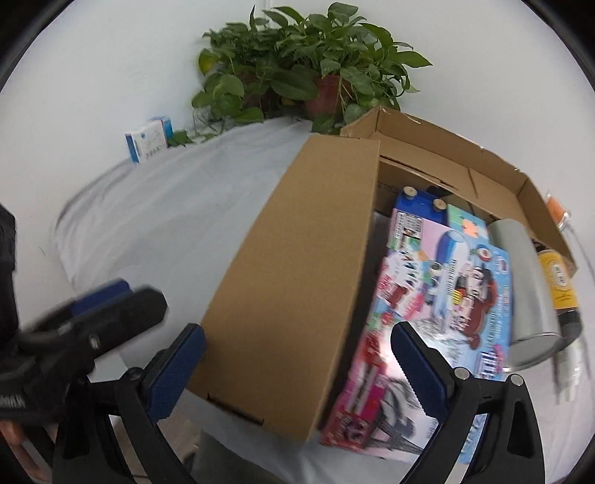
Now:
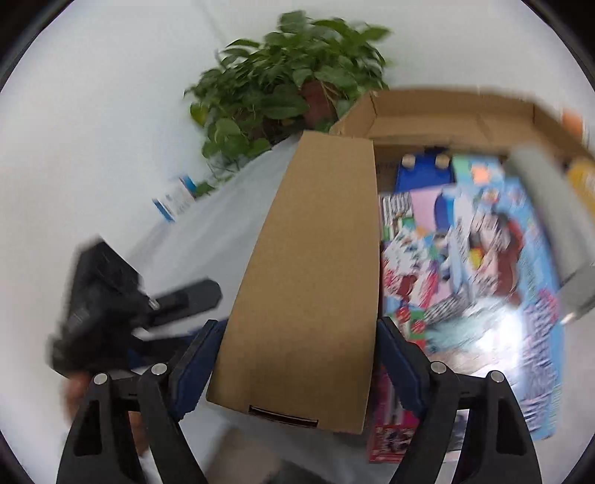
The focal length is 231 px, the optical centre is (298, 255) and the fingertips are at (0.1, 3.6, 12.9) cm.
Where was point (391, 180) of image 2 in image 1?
[385, 200]
